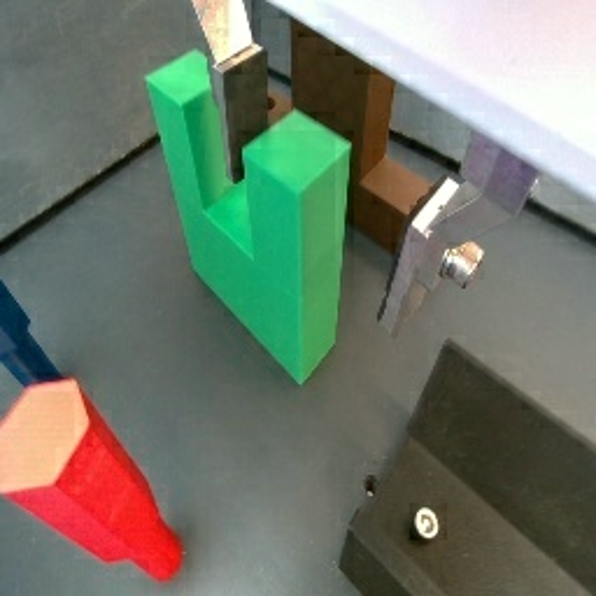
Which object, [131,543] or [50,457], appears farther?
[131,543]

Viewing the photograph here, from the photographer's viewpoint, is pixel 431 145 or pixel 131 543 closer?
pixel 131 543

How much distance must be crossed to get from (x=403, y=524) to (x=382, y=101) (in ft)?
0.579

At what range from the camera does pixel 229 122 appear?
0.500ft

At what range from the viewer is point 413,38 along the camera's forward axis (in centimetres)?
7.0

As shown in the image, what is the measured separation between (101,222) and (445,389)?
253 millimetres

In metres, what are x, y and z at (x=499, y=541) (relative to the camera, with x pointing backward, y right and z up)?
(-0.157, 0.091, -0.079)

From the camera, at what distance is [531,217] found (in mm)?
264

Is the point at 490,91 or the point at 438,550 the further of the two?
the point at 438,550

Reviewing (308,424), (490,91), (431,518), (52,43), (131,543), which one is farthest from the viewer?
(52,43)

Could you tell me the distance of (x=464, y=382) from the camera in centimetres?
16.7

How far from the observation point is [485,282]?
23.6 centimetres

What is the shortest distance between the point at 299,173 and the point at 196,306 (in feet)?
0.411

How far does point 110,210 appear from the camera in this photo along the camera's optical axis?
0.924 feet

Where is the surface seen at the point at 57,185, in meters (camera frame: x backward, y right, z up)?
(-0.278, -0.180, 0.067)

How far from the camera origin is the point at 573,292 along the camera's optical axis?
23.0 cm

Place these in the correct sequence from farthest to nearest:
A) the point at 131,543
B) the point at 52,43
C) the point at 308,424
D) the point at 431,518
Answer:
the point at 52,43
the point at 308,424
the point at 431,518
the point at 131,543

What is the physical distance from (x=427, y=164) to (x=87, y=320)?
26.7 centimetres

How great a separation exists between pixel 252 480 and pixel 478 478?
0.347ft

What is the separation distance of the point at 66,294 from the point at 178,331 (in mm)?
84

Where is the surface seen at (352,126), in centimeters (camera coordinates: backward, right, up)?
(-22.4, 3.8, 8.0)

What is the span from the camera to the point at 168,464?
184mm

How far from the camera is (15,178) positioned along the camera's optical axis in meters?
0.262
